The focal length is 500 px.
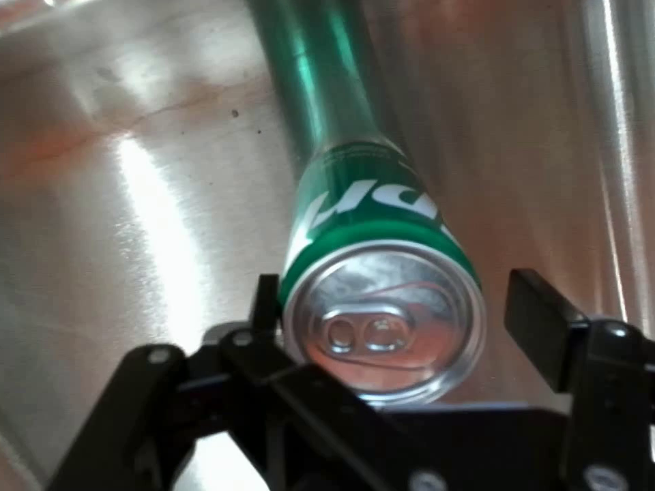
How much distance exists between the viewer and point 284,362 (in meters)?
0.110

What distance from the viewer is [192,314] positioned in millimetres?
249

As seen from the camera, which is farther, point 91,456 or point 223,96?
point 223,96

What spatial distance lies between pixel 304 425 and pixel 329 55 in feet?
0.516

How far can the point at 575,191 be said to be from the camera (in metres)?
0.219

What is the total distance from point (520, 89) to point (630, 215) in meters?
0.073

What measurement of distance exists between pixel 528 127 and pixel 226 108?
0.410 ft

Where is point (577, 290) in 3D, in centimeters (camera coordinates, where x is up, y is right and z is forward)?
(-2.1, 11.5, 23.7)

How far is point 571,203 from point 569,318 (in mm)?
105

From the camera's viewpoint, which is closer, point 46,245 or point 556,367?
point 556,367

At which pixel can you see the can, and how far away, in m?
(370, 198), 0.154 m

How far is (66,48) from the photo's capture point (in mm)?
201

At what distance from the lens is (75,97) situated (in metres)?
0.209

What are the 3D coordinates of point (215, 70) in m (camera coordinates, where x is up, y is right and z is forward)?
(0.072, -0.046, 0.204)

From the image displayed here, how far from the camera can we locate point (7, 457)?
265 mm

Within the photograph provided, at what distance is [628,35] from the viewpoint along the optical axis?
0.191m

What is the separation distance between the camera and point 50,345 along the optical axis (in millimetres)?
257

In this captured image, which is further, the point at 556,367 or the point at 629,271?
the point at 629,271
